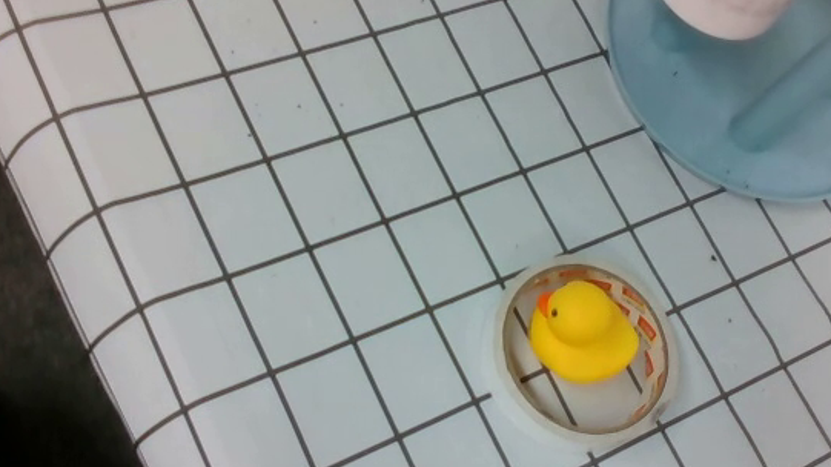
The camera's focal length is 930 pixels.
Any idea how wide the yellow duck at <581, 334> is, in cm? 4.4
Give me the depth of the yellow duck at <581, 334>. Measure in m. 0.410
